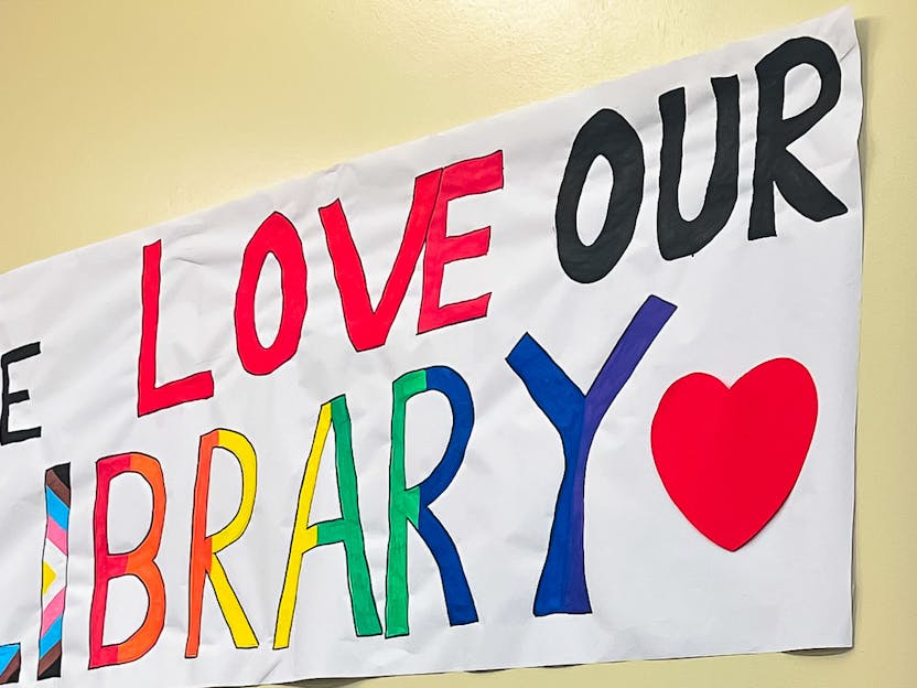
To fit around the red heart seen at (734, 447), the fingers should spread thirty centimetres.
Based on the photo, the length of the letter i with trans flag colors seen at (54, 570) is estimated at forty-one centimetres.
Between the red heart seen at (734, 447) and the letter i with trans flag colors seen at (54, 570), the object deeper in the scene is the letter i with trans flag colors.
